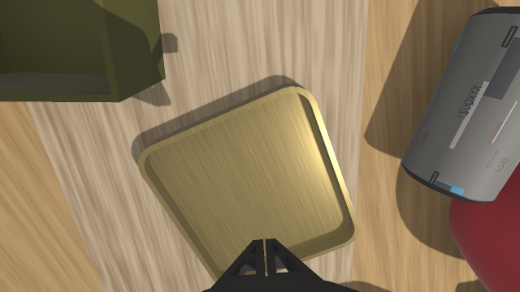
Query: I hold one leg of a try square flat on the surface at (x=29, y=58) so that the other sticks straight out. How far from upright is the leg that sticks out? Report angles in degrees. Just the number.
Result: 0
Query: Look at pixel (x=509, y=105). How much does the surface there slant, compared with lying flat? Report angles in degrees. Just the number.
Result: 25
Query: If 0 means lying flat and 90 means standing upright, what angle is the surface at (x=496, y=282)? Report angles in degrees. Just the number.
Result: 87
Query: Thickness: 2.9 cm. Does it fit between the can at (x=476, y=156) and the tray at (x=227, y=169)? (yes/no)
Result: Yes
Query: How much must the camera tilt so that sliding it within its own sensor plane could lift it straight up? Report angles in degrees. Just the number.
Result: 68
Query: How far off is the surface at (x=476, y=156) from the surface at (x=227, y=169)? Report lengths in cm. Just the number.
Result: 17.8
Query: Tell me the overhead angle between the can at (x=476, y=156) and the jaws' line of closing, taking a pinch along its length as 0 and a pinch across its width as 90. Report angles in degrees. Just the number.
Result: 73
